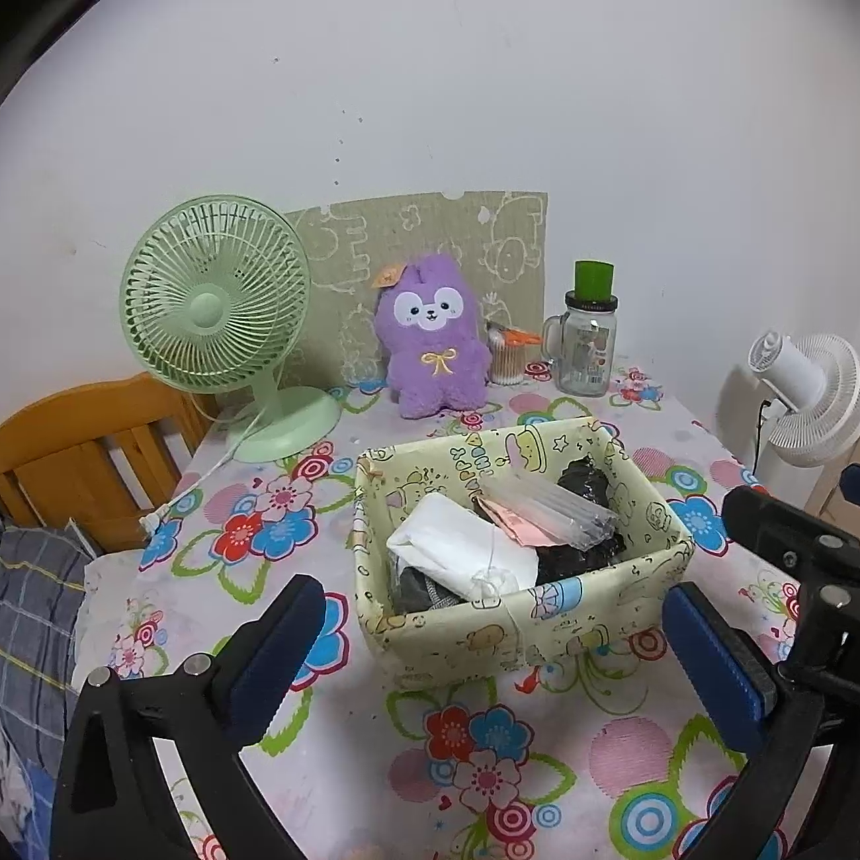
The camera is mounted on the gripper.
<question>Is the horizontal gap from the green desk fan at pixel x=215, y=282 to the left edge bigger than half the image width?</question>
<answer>no</answer>
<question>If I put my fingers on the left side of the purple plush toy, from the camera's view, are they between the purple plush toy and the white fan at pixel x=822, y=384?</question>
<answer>no</answer>
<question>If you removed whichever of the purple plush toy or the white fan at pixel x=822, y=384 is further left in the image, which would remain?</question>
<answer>the white fan</answer>
